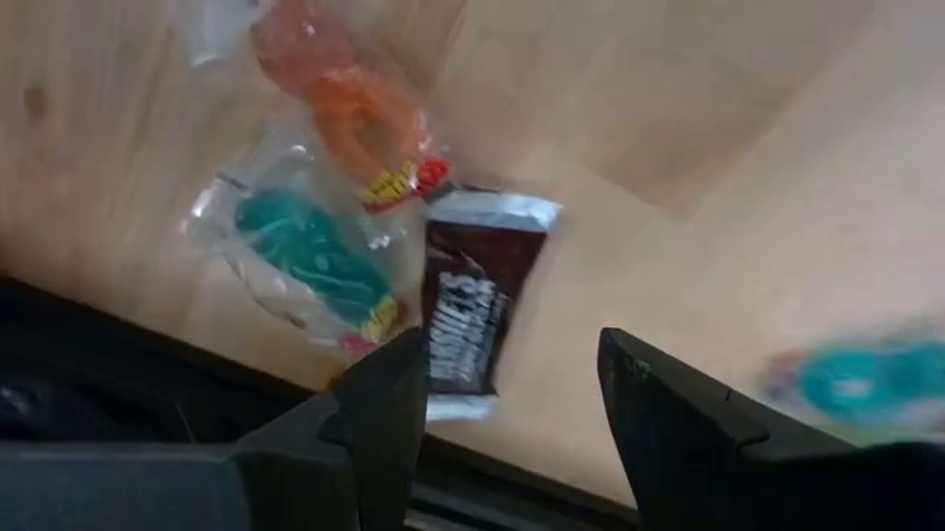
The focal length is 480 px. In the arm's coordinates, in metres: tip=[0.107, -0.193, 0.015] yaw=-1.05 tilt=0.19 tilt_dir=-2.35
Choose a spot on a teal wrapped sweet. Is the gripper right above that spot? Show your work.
Teal wrapped sweet: pixel (303, 255)
Going straight down, the gripper lands at: (507, 291)
Offset right in the picture ≈ -0.051 m
Offset up in the picture ≈ 0.015 m
Picture right, in the arm's axes = (cos(yaw), sin(yaw)) = (cos(-1.05), sin(-1.05)) = (0.498, -0.867)
Picture up, in the arm's axes = (-sin(yaw), cos(yaw)) = (0.867, 0.498)
Move = offset right × picture right + offset up × picture up = -0.051 × (0.498, -0.867) + 0.015 × (0.867, 0.498) = (-0.012, 0.052) m
Target = tip + move = (0.107, -0.193) + (-0.012, 0.052) = (0.095, -0.141) m
Distance to move = √((-0.012)² + 0.052²) = 0.053 m
Lined up (within 0.02 m)? 0.053 ≥ 0.02, so no
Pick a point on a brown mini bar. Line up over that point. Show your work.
Brown mini bar: pixel (470, 309)
Going straight down, the gripper lands at: (507, 291)
Offset right in the picture ≈ -0.010 m
Offset up in the picture ≈ -0.005 m
Picture right, in the arm's axes = (cos(yaw), sin(yaw)) = (cos(-1.05), sin(-1.05)) = (0.498, -0.867)
Picture up, in the arm's axes = (-sin(yaw), cos(yaw)) = (0.867, 0.498)
Move = offset right × picture right + offset up × picture up = -0.010 × (0.498, -0.867) + (-0.005) × (0.867, 0.498) = (-0.009, 0.006) m
Target = tip + move = (0.107, -0.193) + (-0.009, 0.006) = (0.098, -0.187) m
Distance to move = √((-0.009)² + 0.006²) = 0.011 m
Lined up before the move (within 0.02 m)? 0.011 < 0.02, so yes
